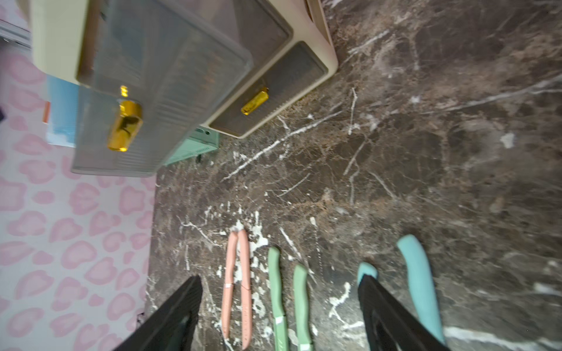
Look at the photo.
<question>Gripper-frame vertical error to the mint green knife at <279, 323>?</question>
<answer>The mint green knife at <279, 323> is 20.4 cm down.</answer>
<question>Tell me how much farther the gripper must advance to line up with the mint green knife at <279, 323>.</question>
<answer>About 9.6 cm, forward only.</answer>
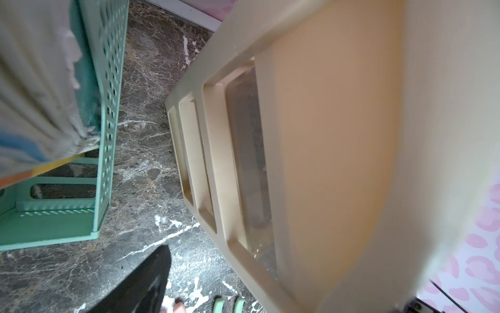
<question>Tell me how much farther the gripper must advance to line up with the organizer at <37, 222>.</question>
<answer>About 6.1 cm, forward only.</answer>
